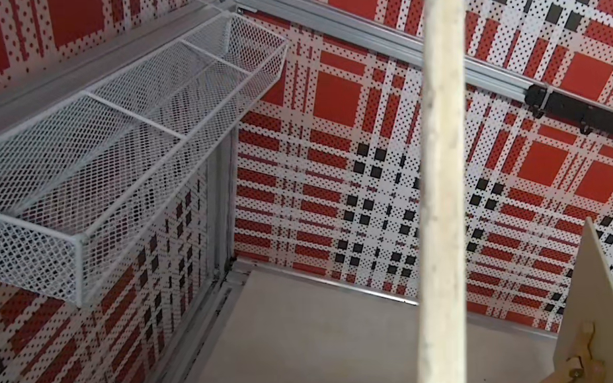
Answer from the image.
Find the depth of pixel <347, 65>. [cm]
71.8 centimeters

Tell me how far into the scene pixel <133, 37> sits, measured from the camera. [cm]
51.1 centimeters

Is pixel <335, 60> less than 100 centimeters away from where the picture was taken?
Yes

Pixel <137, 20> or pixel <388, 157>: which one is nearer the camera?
Pixel <137, 20>

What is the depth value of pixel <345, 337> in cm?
79.1 centimeters

